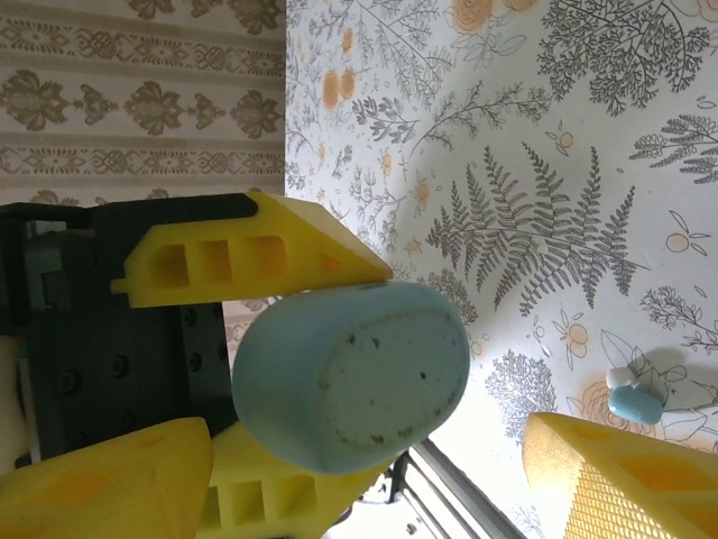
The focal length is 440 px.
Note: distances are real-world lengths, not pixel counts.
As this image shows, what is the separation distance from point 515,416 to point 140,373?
0.225 m

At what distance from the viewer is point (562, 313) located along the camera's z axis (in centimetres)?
23.5

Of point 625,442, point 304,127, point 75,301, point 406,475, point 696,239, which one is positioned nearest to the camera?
point 625,442

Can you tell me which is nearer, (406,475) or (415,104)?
(415,104)

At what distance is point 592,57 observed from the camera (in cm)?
20.5

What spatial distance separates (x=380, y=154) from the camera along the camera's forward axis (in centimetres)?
38.2

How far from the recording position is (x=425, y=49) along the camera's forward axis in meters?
0.314

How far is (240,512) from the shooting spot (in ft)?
0.349

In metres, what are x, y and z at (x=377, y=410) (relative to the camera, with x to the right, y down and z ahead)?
(0.003, 0.029, 0.091)

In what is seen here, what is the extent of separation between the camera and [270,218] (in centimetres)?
10.5

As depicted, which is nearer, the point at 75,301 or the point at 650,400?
the point at 75,301

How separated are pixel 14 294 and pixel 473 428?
0.922ft

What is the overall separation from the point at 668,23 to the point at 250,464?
0.223 m

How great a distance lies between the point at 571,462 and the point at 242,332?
719 millimetres

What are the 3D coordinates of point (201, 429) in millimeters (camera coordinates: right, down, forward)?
(-33, 33, 89)

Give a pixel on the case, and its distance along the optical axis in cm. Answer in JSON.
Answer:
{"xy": [349, 387], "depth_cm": 8.8}

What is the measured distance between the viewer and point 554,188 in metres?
0.232

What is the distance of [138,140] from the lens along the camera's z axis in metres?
0.589
